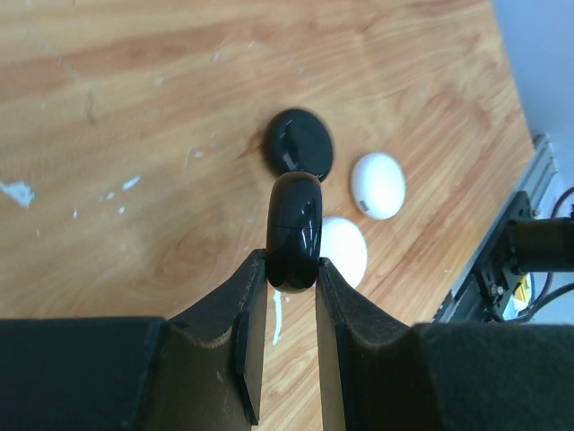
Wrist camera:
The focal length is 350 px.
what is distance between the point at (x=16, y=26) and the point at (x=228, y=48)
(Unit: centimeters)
Straight line: 9.9 centimeters.
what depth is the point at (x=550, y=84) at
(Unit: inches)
Depth: 22.9 inches.
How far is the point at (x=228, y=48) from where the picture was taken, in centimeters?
Roughly 20.1 centimeters.
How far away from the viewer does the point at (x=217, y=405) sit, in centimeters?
It's 6.3 centimeters away.
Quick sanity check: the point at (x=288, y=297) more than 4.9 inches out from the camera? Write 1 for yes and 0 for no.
1
